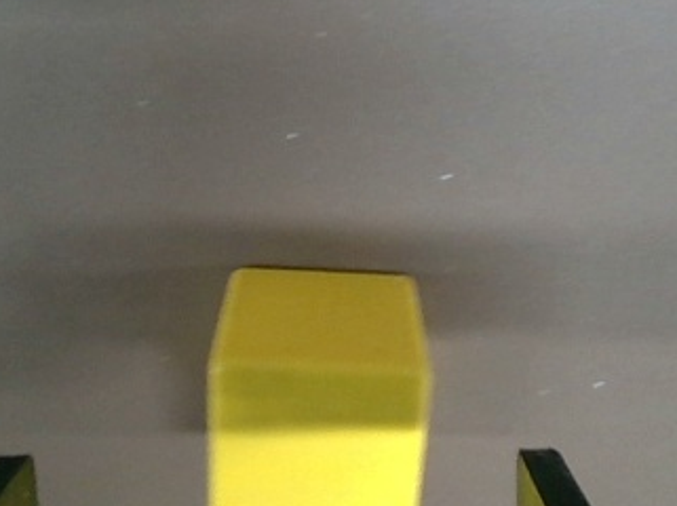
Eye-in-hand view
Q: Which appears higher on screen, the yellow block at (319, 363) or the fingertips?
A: the yellow block at (319, 363)
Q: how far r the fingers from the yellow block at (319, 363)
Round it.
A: 0.03 m
